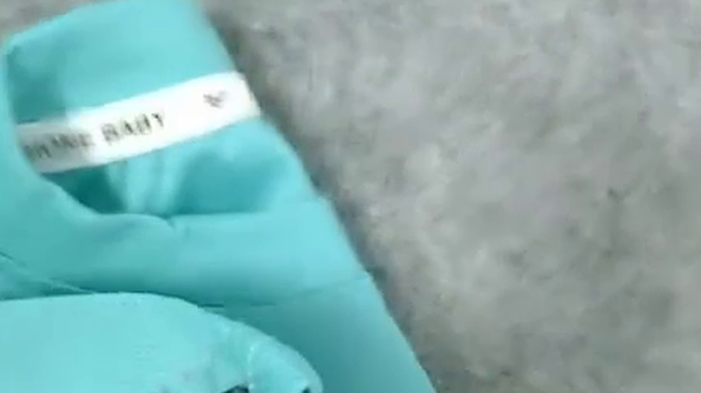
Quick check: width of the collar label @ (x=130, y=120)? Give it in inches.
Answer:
Best guess: 0.5 inches.
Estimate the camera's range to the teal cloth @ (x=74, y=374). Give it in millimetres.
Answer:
154 millimetres or so.
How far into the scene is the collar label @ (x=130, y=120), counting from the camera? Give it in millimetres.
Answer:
156 millimetres from the camera.
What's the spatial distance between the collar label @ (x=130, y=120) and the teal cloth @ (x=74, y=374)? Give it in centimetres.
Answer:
Looks like 5.4 centimetres.
